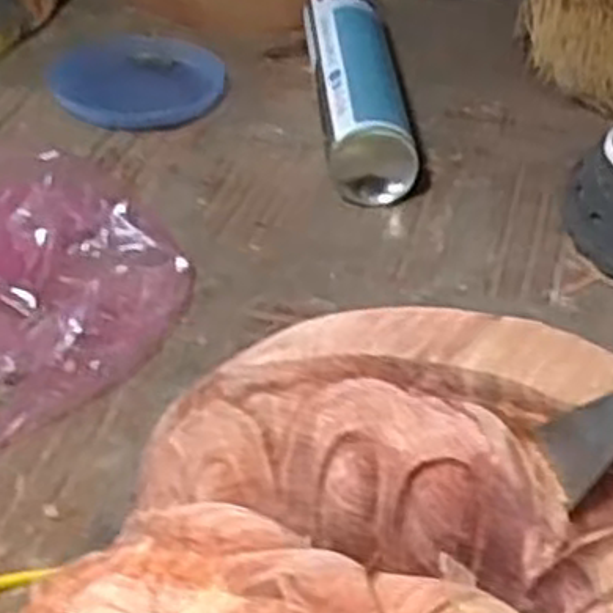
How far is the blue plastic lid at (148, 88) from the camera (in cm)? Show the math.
Opposite edges: (46, 79), (227, 79)
Physical size ≈ 15.2 cm
Apparent size = 227 − 46 = 181 px
Focal length ≈ 1080 px
Depth = focal length × physical size / apparent size = 1080 × 15.2 / 181 = 90.7 cm
